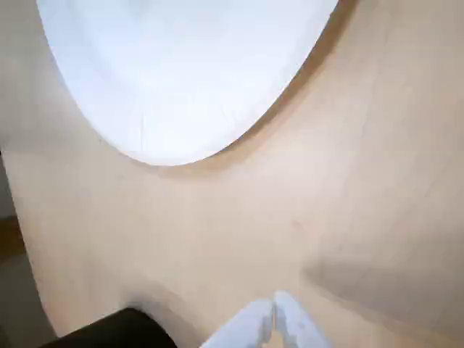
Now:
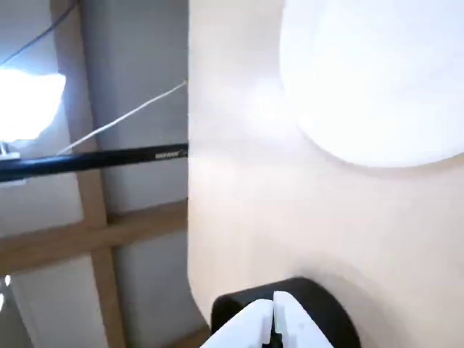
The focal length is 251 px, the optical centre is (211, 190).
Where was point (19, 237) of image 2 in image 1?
out of view
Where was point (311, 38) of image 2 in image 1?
out of view
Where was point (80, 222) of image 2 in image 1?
out of view
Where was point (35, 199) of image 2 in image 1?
out of view
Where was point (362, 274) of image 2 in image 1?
[177, 299]
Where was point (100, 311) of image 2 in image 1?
out of view
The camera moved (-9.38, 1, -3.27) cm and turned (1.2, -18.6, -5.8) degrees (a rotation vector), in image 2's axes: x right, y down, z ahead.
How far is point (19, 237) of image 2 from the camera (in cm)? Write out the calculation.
Same point in image 1: out of view, so can't triangulate
Depth: about 65.9 cm
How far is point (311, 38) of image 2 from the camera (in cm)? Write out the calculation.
Same point in image 1: out of view, so can't triangulate
Depth: about 19.2 cm
